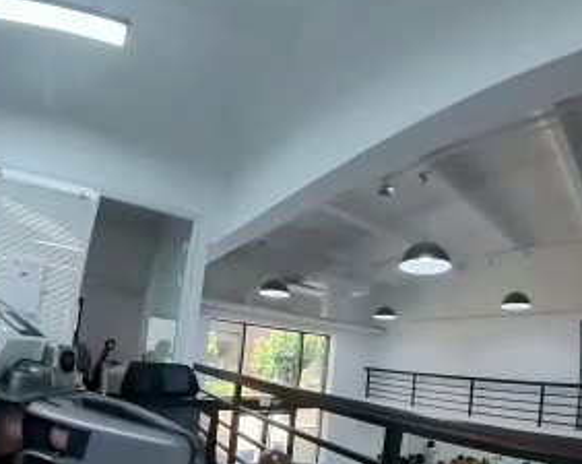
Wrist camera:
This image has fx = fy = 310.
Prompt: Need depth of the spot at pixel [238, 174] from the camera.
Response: Roughly 300.6 cm from the viewpoint.

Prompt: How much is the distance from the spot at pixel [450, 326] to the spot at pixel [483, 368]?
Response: Approximately 112.5 cm.

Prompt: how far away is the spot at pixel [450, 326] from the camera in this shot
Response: Roughly 612.4 cm from the viewpoint.

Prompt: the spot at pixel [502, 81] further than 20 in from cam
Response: Yes.

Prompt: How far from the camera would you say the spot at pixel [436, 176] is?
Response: Maybe 381.1 cm.

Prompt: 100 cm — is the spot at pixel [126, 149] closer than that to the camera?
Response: No.

